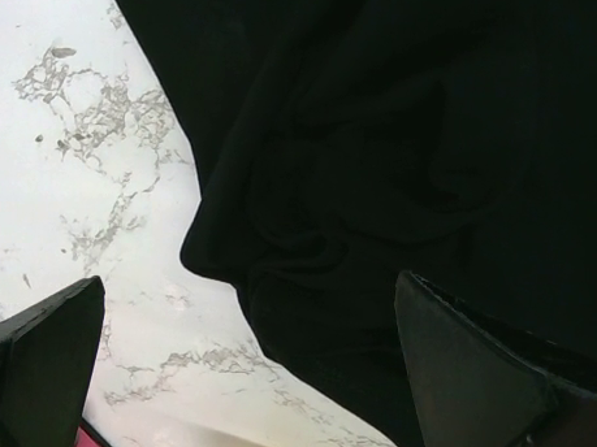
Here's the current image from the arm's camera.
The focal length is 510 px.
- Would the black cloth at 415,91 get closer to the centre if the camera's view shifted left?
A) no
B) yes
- A
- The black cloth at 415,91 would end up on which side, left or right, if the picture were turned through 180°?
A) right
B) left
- B
